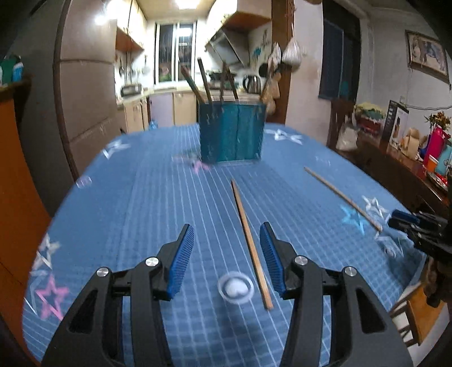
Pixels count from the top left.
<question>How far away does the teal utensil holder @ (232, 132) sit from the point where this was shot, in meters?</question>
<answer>It's about 0.346 meters away.</answer>
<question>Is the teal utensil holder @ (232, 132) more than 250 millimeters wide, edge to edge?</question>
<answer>no</answer>
